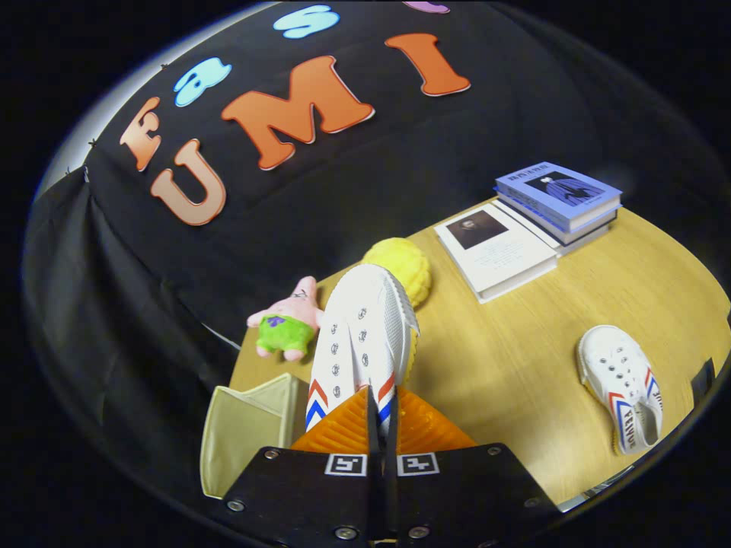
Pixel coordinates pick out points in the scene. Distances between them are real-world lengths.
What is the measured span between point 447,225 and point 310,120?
49.5cm

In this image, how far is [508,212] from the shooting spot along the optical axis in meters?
0.481

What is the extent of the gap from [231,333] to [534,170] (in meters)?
1.291

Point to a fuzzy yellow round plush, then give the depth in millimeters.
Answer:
(404, 266), 418 millimeters

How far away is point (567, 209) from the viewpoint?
0.297m

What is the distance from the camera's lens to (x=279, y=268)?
0.831 m

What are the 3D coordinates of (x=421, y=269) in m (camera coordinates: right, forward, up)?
(0.095, 0.419, 0.010)

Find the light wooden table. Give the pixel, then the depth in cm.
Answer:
(514, 358), 27.4 cm

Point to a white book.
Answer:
[499, 251]

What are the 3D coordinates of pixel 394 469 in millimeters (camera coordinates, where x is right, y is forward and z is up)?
(7, 56, -72)

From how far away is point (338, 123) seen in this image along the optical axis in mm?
560

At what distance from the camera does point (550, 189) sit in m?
0.360

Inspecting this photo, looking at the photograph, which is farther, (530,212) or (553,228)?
(530,212)

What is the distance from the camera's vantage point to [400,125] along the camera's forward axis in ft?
1.859

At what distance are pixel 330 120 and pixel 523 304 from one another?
2.210ft

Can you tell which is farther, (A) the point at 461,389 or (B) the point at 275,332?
(B) the point at 275,332

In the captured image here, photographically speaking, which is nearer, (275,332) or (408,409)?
(408,409)

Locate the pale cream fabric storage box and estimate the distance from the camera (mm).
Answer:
[244,431], 281 mm

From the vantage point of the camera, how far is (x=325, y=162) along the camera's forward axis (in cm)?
63.0

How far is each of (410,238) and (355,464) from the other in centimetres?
65.3

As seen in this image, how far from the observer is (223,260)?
2.616 feet
